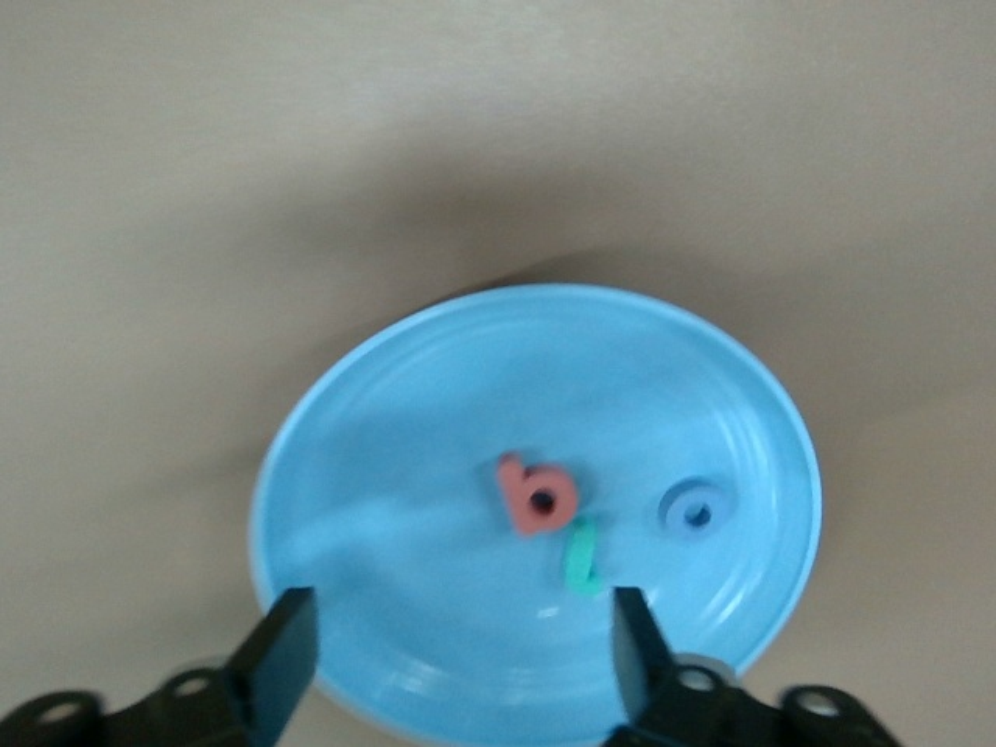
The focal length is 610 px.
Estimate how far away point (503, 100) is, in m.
0.179
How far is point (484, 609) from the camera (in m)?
0.240
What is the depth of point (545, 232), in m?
0.194
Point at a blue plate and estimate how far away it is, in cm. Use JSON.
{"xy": [461, 638], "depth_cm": 24.3}
